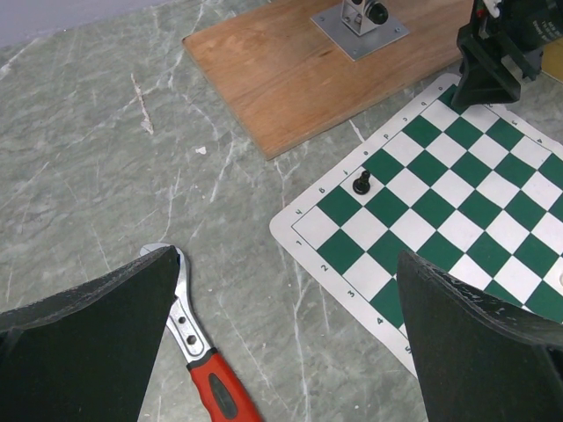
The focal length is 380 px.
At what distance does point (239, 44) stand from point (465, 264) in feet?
1.285

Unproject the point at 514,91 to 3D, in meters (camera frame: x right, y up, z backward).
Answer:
(0.242, 0.124, -0.379)

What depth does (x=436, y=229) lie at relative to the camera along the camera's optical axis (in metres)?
0.400

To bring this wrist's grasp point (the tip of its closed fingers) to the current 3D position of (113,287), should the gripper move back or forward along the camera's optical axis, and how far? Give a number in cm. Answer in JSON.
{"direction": "back", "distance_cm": 4.7}

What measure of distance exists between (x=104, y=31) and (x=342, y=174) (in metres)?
0.391

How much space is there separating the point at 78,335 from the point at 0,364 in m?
0.022

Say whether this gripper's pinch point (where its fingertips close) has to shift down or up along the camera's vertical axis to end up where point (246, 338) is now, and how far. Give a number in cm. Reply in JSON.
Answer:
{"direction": "down", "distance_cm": 10.1}

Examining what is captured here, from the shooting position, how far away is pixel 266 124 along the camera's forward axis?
17.76 inches

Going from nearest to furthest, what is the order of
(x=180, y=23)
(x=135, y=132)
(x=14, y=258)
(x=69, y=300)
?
(x=69, y=300)
(x=14, y=258)
(x=135, y=132)
(x=180, y=23)

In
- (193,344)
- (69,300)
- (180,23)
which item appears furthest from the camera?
(180,23)

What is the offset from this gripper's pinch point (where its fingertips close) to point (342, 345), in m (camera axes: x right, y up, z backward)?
(0.056, -0.109, -0.204)

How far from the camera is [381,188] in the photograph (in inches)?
16.66

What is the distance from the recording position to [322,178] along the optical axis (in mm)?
430

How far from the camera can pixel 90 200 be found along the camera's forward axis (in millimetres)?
425

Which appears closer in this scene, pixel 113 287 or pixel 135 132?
pixel 113 287

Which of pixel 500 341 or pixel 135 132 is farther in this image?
pixel 135 132

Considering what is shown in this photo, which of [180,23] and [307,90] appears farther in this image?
[180,23]

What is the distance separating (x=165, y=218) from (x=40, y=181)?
0.151 m

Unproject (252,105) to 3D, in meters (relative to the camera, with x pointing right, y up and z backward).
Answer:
(-0.035, 0.127, -0.464)

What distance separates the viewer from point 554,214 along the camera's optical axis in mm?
405

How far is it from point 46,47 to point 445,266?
57.6cm

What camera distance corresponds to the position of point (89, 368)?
0.091m

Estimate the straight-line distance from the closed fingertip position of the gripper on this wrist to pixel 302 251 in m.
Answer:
0.246

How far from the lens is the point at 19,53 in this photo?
1.703 ft

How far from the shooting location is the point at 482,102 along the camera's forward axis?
0.425 m

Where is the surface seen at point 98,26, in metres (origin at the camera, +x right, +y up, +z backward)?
(-0.254, 0.256, -0.539)

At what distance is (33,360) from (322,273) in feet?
1.066
